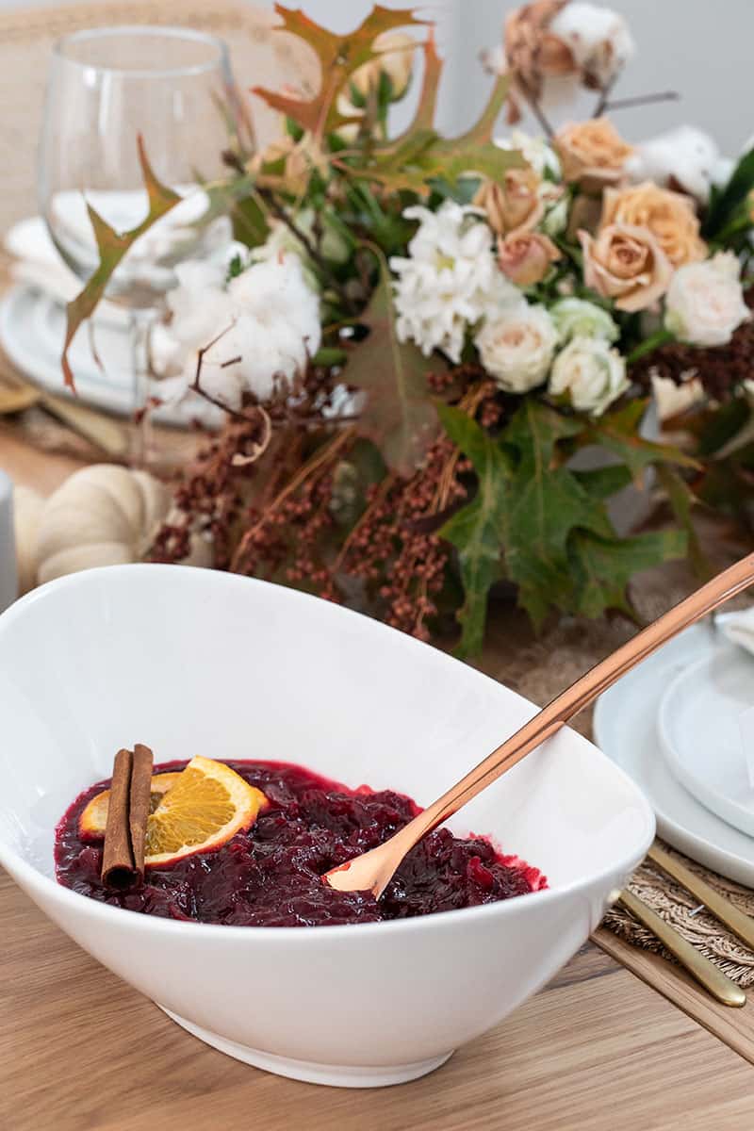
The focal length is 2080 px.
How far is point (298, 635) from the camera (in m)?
0.942
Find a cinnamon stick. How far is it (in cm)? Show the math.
Position in the image: (126, 818)
Edge pixels: (119, 887), (137, 743)
Size in the image = sqrt((137 - 119)^2 + (887 - 743)^2) = 145 px
True size ≈ 5.9 cm
Depth = focal length * true size / size in the image = 2080 * 5.9 / 145 = 84.6 cm
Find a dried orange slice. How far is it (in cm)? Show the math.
Position in the image: (200, 812)
Edge pixels: (145, 854), (243, 779)
Size in the image = sqrt((243 - 145)^2 + (854 - 779)^2) = 123 px
True size ≈ 5.1 cm
Depth = focal length * true size / size in the image = 2080 * 5.1 / 123 = 86.2 cm
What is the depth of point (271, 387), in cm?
109.2
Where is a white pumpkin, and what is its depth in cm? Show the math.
Position in the image: (98, 520)
Edge pixels: (35, 555), (164, 484)
Size in the image = sqrt((164 - 35)^2 + (555 - 484)^2) = 147 px
True size ≈ 8.4 cm
Depth = focal length * true size / size in the image = 2080 * 8.4 / 147 = 118.9 cm
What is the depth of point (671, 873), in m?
0.926
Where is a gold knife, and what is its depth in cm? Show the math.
Position in the image: (685, 952)
Edge pixels: (621, 893), (744, 1005)
Size in the image = sqrt((744 - 621)^2 + (1005 - 893)^2) = 166 px
True size ≈ 7.0 cm
Depth = focal length * true size / size in the image = 2080 * 7.0 / 166 = 87.7 cm
